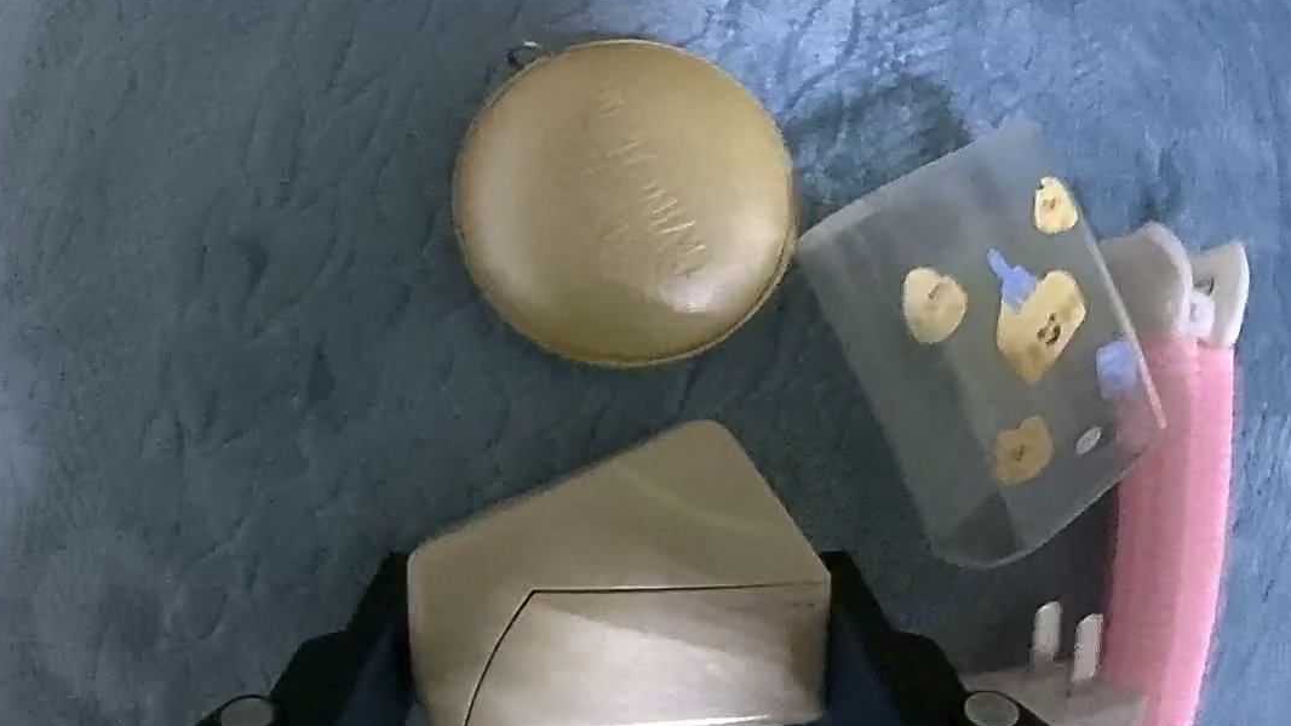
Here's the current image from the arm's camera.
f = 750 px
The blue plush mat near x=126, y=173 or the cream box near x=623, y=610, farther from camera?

The blue plush mat

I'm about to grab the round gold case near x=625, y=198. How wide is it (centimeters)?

Roughly 5.4 cm

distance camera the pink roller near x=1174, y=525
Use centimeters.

Roughly 11.2 cm

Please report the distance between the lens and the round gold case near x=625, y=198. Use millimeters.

Roughly 110 mm

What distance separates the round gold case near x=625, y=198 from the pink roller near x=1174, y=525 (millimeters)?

Roughly 120 mm

